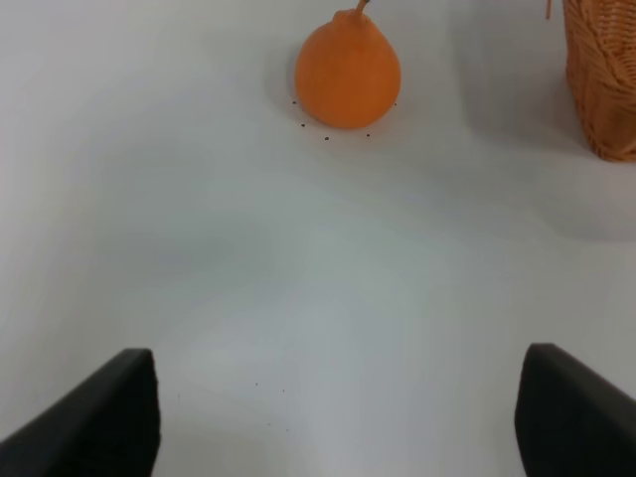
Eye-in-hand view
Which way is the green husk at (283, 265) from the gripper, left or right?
not in frame
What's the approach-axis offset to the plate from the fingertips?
plate not visible
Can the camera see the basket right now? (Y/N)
Y
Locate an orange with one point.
(348, 72)
